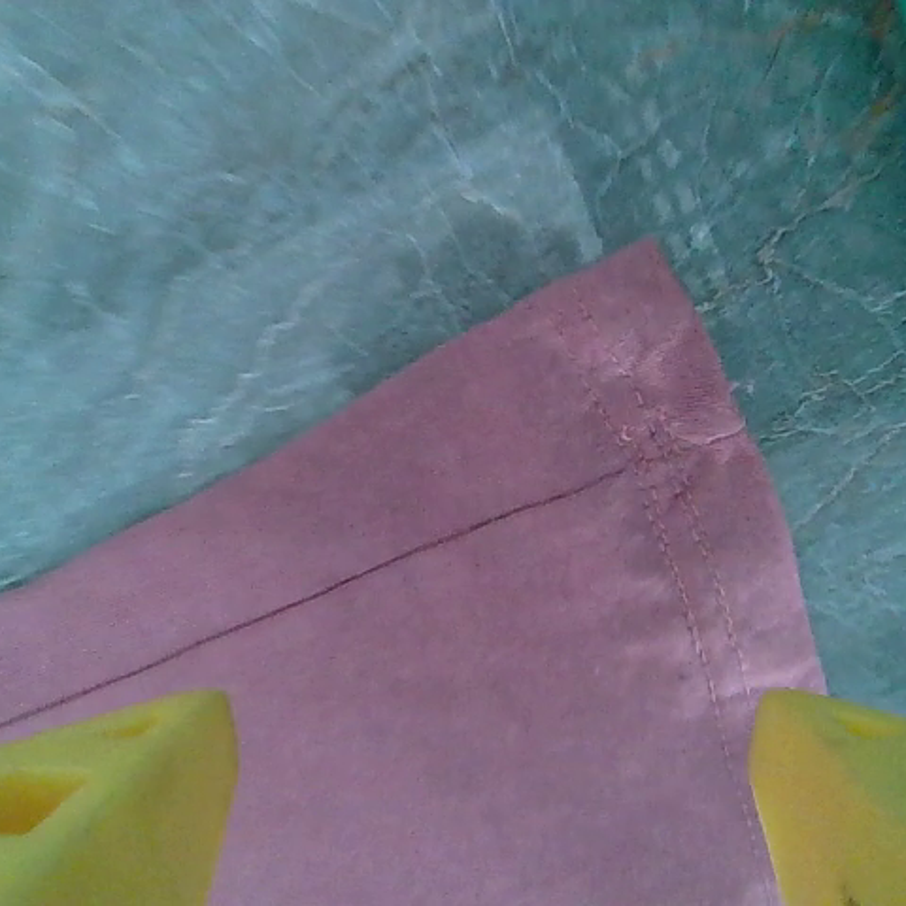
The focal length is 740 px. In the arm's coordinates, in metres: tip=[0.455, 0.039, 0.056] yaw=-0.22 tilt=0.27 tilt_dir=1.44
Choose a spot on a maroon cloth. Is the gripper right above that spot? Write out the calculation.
Maroon cloth: pixel (493, 614)
Going straight down, the gripper lands at: (498, 605)
Error right in the picture ≈ -0.002 m
Error up in the picture ≈ -0.002 m
Picture right, in the arm's axes = (cos(yaw), sin(yaw)) = (cos(-0.22), sin(-0.22)) = (0.976, -0.218)
Picture up, in the arm's axes = (-sin(yaw), cos(yaw)) = (0.218, 0.976)
Move = error right × picture right + error up × picture up = -0.002 × (0.976, -0.218) + (-0.002) × (0.218, 0.976) = (-0.002, -0.002) m
New position = tip + move = (0.455, 0.039) + (-0.002, -0.002) = (0.453, 0.037) m
Distance to move = √((-0.002)² + (-0.002)²) = 0.003 m
Lined up (within 0.02 m)? 0.003 < 0.02, so yes
